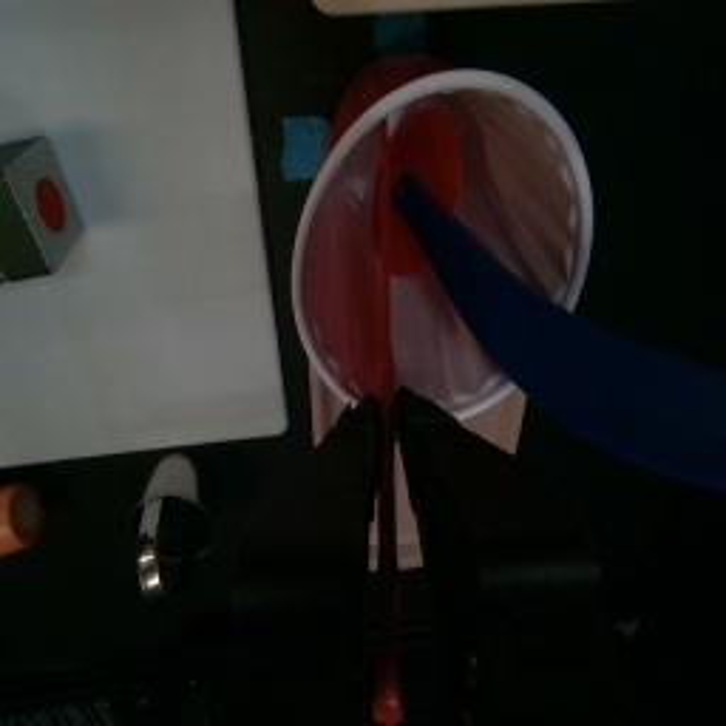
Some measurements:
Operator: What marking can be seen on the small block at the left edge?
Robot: It has a red round dot on its pale grey face.
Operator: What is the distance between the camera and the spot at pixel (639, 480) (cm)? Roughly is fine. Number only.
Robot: 41
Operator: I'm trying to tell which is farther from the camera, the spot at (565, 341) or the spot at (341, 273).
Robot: spot at (341, 273)
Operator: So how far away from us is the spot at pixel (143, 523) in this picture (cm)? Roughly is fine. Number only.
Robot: 29
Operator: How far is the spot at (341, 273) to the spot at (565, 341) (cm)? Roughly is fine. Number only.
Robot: 9
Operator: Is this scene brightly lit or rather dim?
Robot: Rather dim
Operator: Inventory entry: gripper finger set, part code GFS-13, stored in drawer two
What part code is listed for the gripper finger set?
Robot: The part code listed is GFS-13.
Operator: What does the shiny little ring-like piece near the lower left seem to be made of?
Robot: It seems to be made of polished metal.
